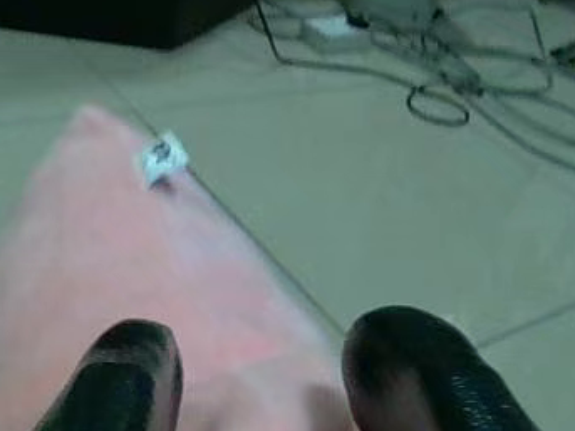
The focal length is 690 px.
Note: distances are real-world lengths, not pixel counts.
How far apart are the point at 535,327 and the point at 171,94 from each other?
1.969 feet

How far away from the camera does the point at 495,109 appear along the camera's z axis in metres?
1.274

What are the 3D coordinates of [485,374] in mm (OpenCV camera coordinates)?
(21, 17, 76)

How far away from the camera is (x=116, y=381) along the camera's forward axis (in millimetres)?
70

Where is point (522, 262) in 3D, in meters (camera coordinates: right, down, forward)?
(0.297, 0.062, 0.912)

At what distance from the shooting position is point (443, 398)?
0.231 ft

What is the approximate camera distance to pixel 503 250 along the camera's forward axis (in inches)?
36.29

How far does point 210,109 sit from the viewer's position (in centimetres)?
103.5

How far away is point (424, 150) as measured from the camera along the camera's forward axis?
109.0 cm

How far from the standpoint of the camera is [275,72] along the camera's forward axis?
119.8cm

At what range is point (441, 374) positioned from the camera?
0.073m

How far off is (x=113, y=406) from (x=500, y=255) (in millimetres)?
896

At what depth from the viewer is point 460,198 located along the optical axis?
997 mm

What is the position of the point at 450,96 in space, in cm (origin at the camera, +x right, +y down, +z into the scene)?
(28.3, -20.7, 128.2)

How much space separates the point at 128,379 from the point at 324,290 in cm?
72.2
